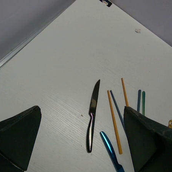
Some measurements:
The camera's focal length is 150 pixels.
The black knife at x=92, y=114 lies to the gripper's right.
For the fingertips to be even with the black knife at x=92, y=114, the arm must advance 14 centimetres.
